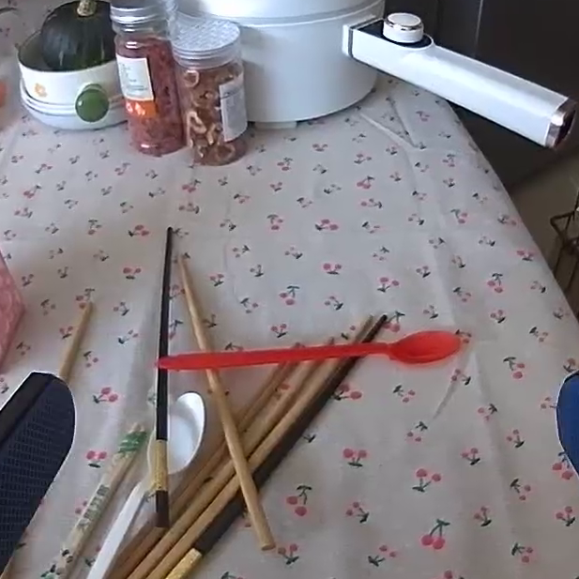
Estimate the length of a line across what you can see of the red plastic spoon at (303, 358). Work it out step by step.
Physical span ≈ 18.5 cm
Edges: (172, 370), (465, 344)
Apparent span = √((465 − 172)² + (370 − 344)²) = 294 px
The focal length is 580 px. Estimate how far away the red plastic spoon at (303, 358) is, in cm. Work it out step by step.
Distance = focal length × physical span ÷ apparent span = 580 × 18.5 ÷ 294 = 36.5 cm
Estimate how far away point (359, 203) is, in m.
0.480
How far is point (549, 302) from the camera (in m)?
0.390
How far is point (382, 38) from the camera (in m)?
0.480
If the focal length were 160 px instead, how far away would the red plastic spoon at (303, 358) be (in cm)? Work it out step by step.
Distance = focal length × physical span ÷ apparent span = 160 × 18.5 ÷ 294 = 10.1 cm
